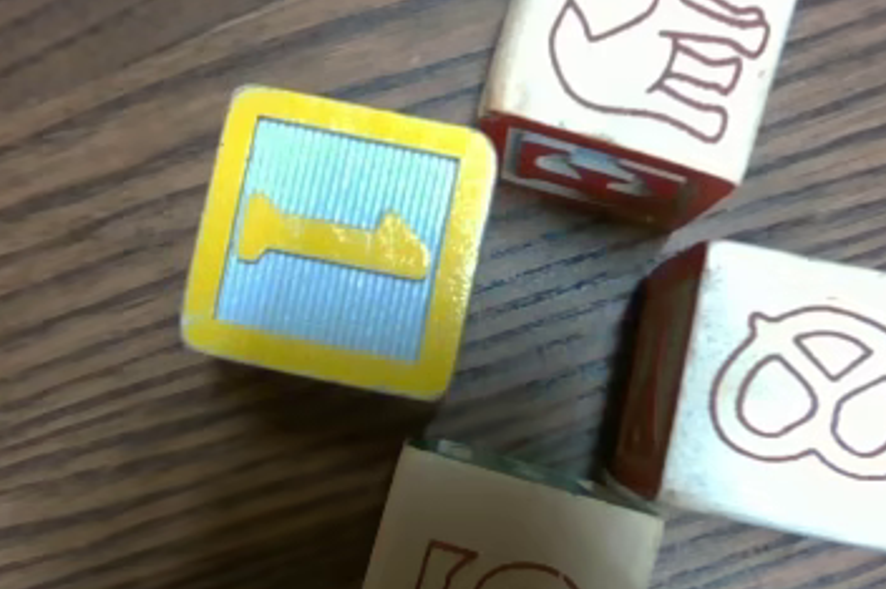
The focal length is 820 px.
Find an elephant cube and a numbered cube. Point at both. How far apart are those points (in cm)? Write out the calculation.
Elephant cube: pixel (638, 54), depth: about 8.7 cm
Numbered cube: pixel (509, 570), depth: about 8.5 cm
Offset in the image plane: about 5.6 cm
Depth offset = 8.7 - 8.5 = 0.2 cm
Straight-line distance = sqrt(offset in the image plane^2 + depth offset^2) = sqrt(5.6^2 + 0.2^2) = 5.6 cm
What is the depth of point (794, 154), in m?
0.117
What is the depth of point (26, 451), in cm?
11.7
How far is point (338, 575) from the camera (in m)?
0.116
